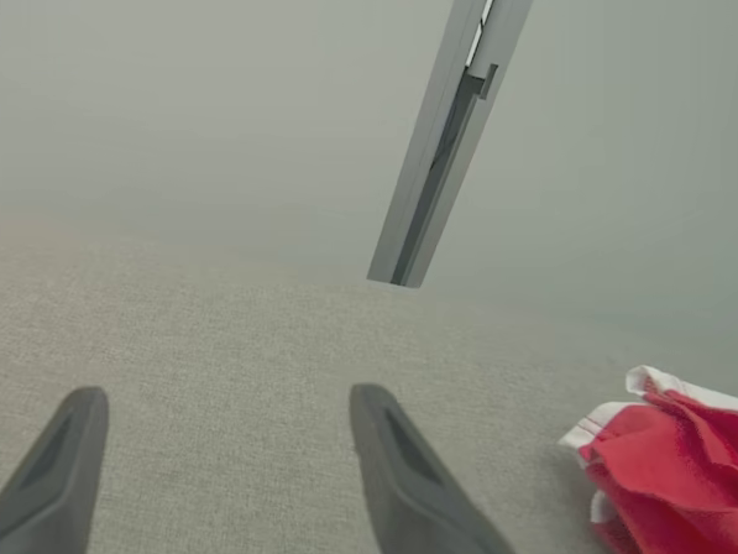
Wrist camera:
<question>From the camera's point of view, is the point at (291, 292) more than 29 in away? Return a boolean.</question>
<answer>False</answer>
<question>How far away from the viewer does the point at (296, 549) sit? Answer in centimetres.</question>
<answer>20.6 cm.</answer>
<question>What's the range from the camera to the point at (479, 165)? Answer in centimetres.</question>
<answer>74.4 cm.</answer>
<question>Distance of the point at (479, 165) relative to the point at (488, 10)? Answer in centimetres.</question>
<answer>15.5 cm.</answer>
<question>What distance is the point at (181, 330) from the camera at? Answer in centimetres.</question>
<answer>31.7 cm.</answer>
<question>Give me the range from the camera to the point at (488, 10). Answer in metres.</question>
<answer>0.690 m.</answer>
